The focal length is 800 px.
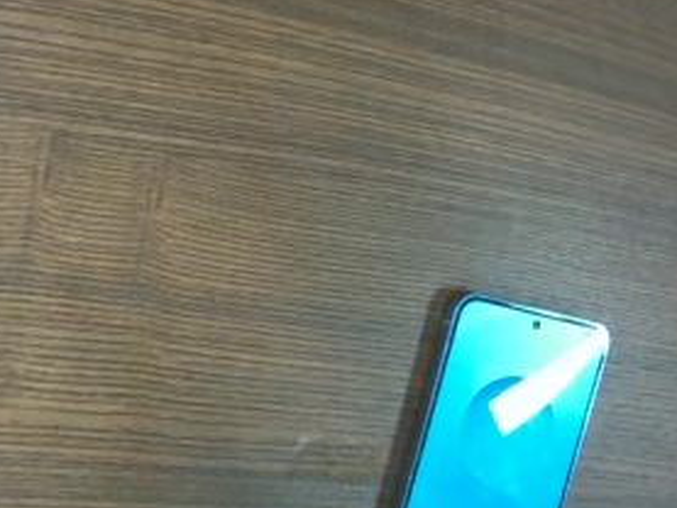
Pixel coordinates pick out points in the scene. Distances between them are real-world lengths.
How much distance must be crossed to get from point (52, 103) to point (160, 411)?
10.6 cm

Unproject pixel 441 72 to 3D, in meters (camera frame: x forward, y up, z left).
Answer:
(0.293, 0.064, -0.035)

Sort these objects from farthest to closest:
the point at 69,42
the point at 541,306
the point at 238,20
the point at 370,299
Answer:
the point at 541,306, the point at 370,299, the point at 238,20, the point at 69,42

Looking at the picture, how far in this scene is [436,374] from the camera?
0.990ft

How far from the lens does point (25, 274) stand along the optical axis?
23.7 cm

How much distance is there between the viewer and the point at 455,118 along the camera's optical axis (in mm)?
297

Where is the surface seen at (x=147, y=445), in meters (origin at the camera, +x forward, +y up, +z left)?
(0.258, -0.064, 0.064)

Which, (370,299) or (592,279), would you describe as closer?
(370,299)

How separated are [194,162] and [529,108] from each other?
0.130m

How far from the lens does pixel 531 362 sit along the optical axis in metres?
0.309

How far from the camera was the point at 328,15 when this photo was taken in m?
0.273

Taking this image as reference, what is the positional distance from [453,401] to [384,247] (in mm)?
63

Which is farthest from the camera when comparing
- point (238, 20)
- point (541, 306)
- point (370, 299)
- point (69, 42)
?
point (541, 306)

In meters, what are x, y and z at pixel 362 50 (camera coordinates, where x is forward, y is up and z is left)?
(0.279, 0.070, -0.007)

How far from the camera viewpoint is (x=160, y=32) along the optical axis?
24.9cm

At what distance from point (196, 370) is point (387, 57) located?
0.414 ft

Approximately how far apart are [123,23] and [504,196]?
152 mm

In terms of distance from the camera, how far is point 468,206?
0.991ft

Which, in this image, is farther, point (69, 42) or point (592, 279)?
point (592, 279)

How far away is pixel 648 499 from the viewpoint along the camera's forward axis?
35.2 cm

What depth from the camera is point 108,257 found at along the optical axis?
0.812 feet

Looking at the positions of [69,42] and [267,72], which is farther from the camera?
[267,72]

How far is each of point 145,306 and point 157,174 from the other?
0.043 meters
